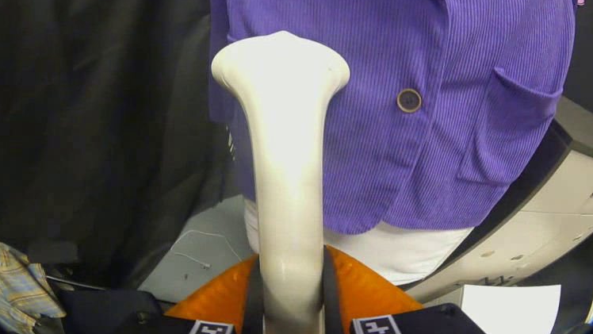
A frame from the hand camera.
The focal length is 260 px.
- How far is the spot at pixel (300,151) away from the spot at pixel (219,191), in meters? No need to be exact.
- about 1.38 meters
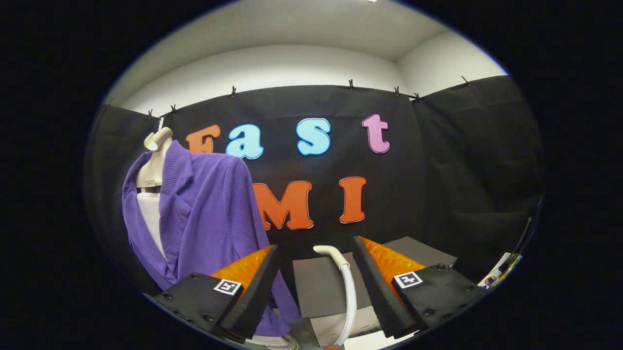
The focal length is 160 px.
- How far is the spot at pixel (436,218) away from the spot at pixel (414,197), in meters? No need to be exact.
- about 0.28 meters
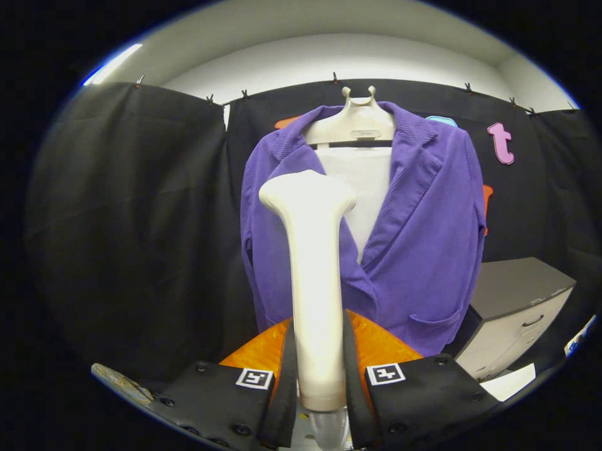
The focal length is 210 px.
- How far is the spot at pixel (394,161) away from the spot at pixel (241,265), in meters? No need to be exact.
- about 1.12 meters
